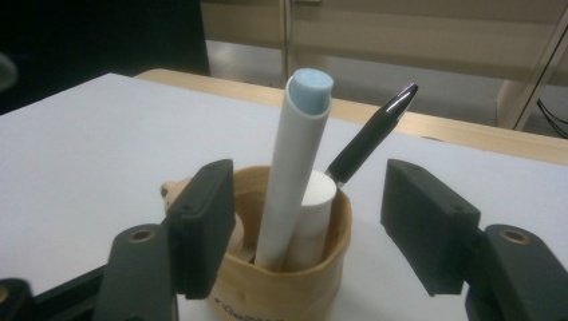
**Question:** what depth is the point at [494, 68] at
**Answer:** Around 1.315 m.

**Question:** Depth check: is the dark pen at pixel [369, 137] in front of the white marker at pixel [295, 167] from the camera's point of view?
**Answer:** No.

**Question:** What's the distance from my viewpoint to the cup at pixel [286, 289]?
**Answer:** The camera is 0.120 m from the cup at pixel [286, 289].

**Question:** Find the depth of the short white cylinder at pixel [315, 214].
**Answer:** Estimated at 0.116 m.

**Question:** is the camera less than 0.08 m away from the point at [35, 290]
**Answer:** No.

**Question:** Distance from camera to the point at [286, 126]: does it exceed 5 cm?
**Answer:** Yes.

